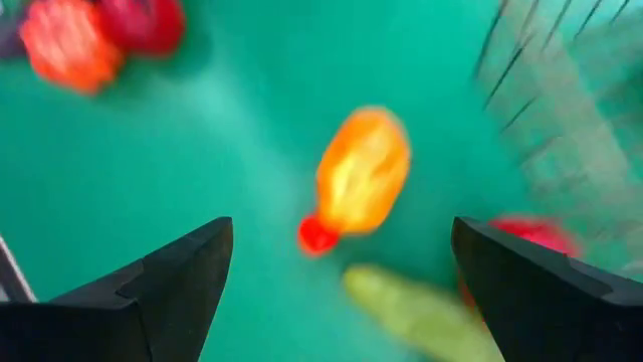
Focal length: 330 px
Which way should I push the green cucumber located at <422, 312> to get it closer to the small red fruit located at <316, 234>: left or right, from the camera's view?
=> left
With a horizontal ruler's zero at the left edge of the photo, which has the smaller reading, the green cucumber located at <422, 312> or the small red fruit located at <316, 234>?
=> the small red fruit
